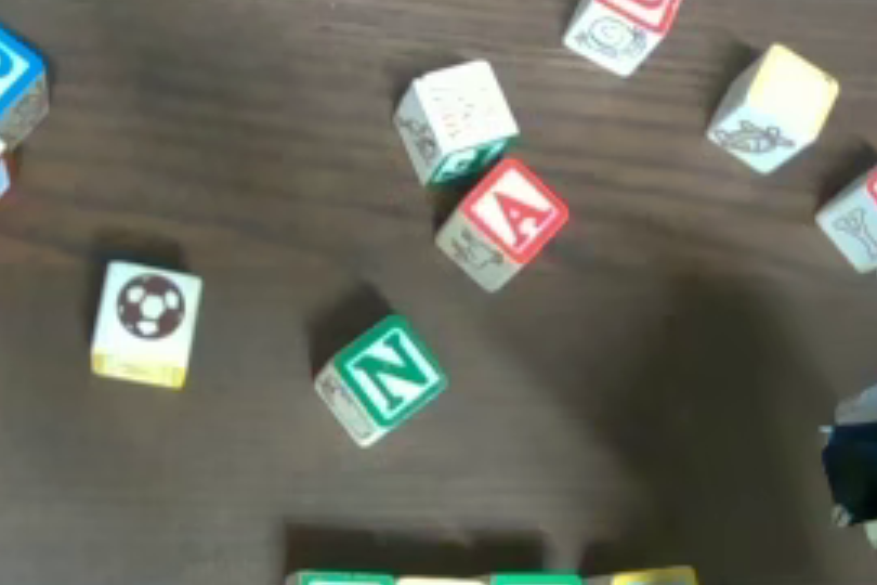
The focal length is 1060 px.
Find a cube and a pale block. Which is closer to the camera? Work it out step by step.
Cube: at (625, 11), depth ≈ 38.5 cm
Pale block: at (147, 310), depth ≈ 32.8 cm
Depths: 32.8 < 38.5
Closer to the camera: pale block
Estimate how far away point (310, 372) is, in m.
0.364
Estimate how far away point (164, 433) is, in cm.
35.1
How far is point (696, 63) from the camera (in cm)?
42.2
